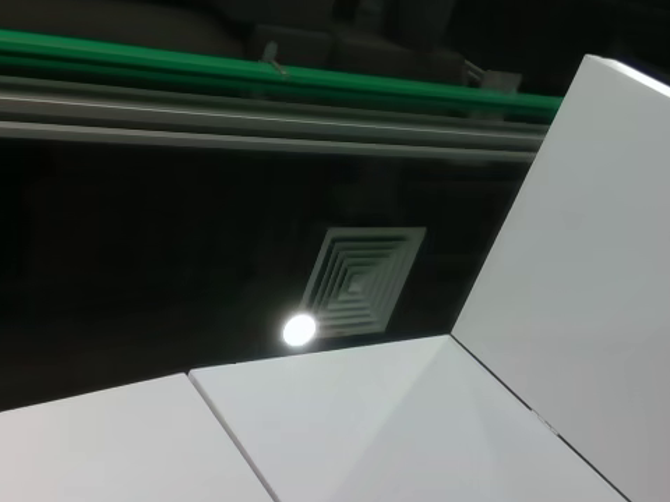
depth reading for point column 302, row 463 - 0.78 m
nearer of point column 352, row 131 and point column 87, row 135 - Point column 87, row 135
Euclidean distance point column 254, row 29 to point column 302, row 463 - 1.32 m
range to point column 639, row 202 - 0.89 m
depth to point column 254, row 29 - 1.90 m
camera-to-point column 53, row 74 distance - 1.59 m
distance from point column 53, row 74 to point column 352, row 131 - 0.72 m
